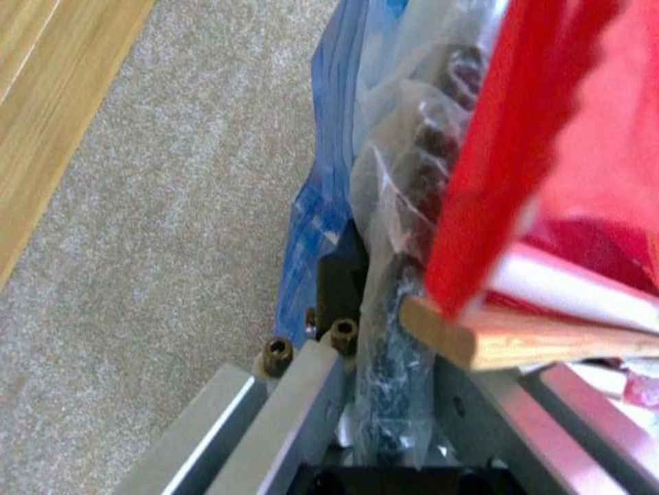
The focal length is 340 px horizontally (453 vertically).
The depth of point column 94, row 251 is 35.1 centimeters.
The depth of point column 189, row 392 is 35.0 centimeters.
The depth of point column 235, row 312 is 36.3 centimeters.
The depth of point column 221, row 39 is 38.8 centimeters.
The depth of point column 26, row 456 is 32.7 centimeters.
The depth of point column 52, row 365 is 33.7 centimeters.
